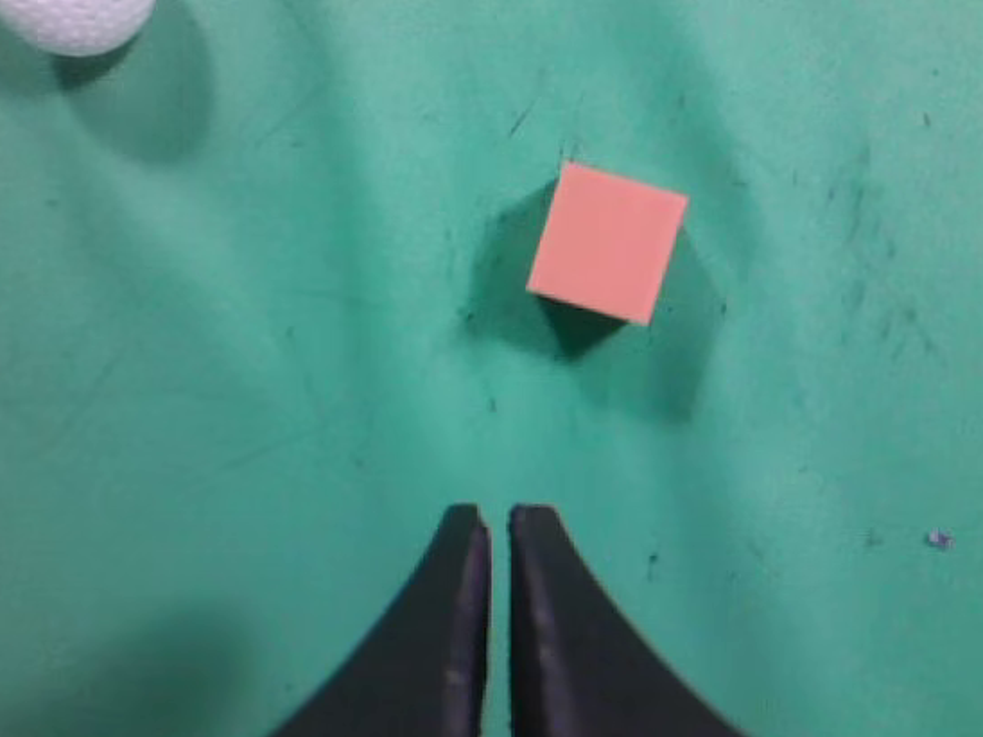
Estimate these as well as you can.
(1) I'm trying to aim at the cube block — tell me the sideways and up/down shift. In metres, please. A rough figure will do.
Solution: right by 0.03 m, up by 0.00 m
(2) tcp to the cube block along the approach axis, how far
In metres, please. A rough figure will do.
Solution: approx. 0.10 m
